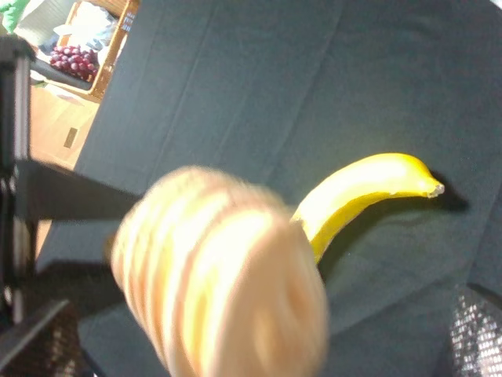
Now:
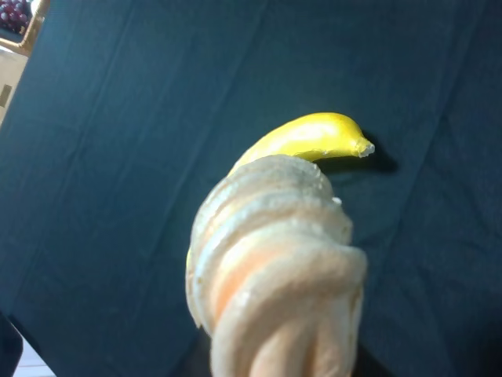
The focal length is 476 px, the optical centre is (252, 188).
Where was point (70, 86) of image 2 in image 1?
[139, 131]
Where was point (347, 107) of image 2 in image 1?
[413, 147]
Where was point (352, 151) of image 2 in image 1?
[421, 192]
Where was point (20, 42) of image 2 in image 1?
[88, 90]
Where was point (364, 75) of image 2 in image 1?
[428, 115]
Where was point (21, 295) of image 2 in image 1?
[93, 331]
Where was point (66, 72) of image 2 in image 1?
[135, 118]
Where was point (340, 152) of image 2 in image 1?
[407, 193]
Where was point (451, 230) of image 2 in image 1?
out of view
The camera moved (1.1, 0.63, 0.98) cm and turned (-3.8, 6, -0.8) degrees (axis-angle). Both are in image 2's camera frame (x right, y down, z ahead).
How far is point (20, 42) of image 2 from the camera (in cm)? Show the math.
In image 1: (88, 90)
Lens distortion: small
With the camera's turn undone = (88, 90) rotated by (3.8, -6, 0.8) degrees = (28, 49)
Disparity in x = 28 - 20 = 8 px, too small to triangulate
Depth ≈ 100.4 cm
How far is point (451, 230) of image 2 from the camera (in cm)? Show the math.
In image 1: out of view, so can't triangulate
Depth ≈ 29.5 cm
